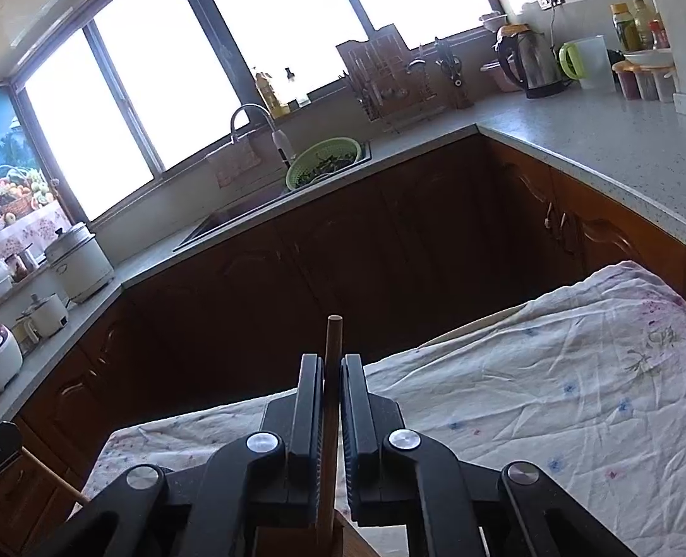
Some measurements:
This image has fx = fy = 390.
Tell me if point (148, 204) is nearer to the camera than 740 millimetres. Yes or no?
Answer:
No
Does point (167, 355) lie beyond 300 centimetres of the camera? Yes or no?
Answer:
No
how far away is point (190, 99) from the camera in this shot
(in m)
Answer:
1.754 metres
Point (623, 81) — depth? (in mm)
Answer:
660 millimetres
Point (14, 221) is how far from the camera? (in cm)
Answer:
152.1 centimetres
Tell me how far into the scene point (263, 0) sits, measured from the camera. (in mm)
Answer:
1515 millimetres
